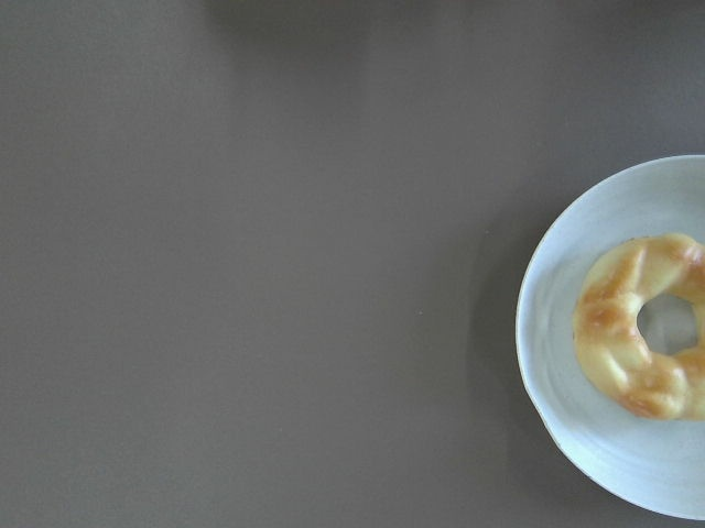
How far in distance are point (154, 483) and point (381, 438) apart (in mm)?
143

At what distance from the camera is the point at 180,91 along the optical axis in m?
0.333

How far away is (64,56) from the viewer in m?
0.341

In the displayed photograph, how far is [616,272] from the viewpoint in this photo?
0.954ft

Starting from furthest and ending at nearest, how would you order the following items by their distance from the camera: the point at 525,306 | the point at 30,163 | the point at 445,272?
the point at 30,163 → the point at 445,272 → the point at 525,306

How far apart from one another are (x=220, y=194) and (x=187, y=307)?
75mm

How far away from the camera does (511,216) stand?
0.316 metres

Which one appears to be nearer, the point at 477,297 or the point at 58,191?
the point at 477,297

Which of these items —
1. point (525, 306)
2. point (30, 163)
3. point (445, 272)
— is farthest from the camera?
point (30, 163)

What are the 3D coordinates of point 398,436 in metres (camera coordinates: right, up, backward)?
(0.027, -0.102, -0.309)

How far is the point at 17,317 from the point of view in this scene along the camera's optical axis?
0.330 metres

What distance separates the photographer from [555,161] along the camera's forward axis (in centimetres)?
31.7

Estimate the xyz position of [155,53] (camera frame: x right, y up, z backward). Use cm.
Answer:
(-13.0, 14.1, -33.6)

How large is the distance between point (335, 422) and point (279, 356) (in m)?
0.053

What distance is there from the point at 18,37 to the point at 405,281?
30.8 centimetres

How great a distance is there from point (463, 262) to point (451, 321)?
3.7cm

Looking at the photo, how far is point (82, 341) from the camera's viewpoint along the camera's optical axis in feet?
1.071

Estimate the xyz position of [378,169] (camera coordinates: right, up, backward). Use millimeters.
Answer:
(16, 61, -322)

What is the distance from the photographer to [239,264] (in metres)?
0.323

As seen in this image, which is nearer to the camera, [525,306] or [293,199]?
[525,306]

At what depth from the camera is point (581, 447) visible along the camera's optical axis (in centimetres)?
28.5

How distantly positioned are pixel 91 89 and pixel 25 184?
76 millimetres

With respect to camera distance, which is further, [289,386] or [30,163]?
[30,163]
